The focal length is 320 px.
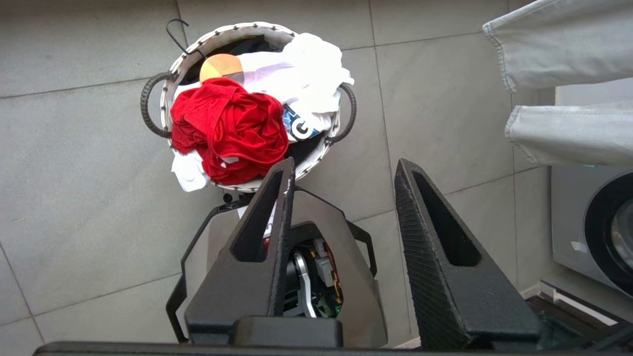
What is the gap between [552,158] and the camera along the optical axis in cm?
74.6

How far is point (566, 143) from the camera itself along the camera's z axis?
0.661 m

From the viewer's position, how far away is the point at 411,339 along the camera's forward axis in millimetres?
1466

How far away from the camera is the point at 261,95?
24.00 inches

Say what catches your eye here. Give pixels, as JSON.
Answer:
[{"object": "white shirt", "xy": [296, 68]}, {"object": "garment", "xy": [230, 129]}, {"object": "laundry basket", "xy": [218, 37]}]

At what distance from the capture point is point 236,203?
85.0cm

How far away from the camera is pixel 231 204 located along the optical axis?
85.2 centimetres
